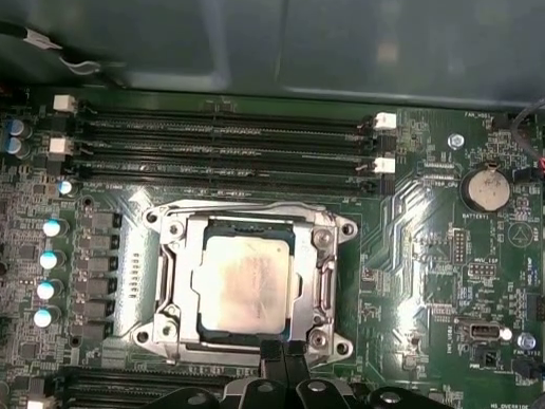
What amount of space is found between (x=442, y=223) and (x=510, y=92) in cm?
6.7

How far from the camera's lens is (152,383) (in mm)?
193

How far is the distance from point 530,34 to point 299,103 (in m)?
0.098

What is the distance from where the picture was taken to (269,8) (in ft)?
0.433

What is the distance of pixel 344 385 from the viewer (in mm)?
117

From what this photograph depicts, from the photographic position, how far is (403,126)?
8.21 inches

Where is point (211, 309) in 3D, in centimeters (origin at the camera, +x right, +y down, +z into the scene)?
(-2.8, 4.7, 19.0)

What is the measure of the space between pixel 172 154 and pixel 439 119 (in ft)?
0.435

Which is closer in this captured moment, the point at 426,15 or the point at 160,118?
the point at 426,15

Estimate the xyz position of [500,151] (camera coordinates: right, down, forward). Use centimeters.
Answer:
(11.3, -2.6, 21.0)

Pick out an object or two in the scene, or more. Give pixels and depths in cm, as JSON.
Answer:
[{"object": "green board", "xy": [439, 256], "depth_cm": 20.4}, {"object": "silver cpu cover", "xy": [329, 278], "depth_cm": 19.5}]

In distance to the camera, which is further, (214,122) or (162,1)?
(214,122)

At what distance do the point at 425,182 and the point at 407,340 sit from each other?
0.250 ft

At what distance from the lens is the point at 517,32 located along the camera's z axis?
0.138m

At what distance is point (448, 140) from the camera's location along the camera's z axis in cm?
20.9

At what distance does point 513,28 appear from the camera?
135mm

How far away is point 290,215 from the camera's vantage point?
7.86 inches
